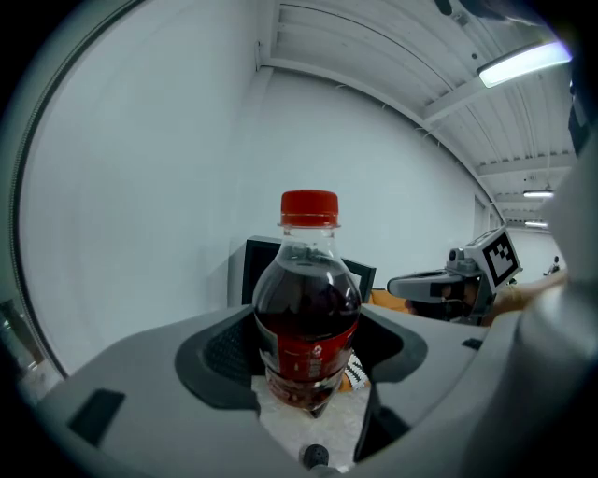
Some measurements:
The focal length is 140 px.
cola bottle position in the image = (x=307, y=313)
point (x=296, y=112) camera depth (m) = 1.02
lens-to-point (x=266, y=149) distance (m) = 1.01
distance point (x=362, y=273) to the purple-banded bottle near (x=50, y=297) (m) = purple-banded bottle not found
